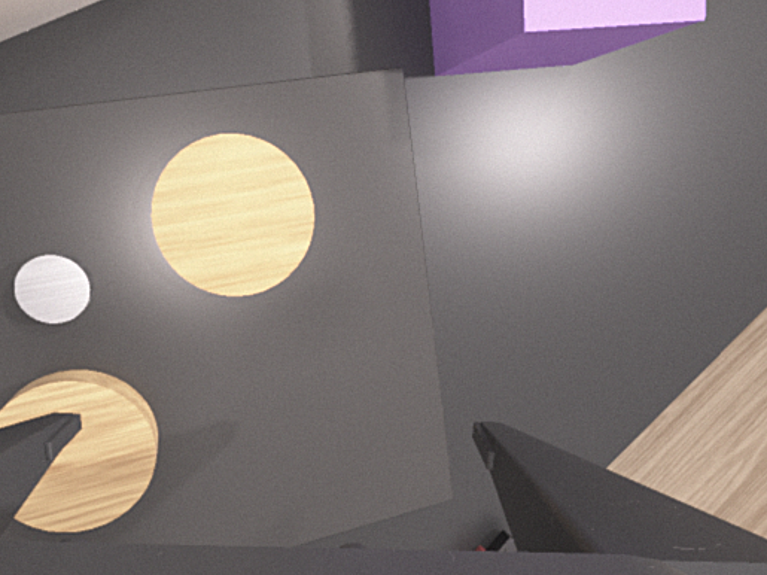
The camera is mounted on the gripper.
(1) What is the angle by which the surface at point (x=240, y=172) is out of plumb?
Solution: roughly 90°
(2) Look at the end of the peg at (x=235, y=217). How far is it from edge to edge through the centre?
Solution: roughly 2 inches
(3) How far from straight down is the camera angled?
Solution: roughly 21°
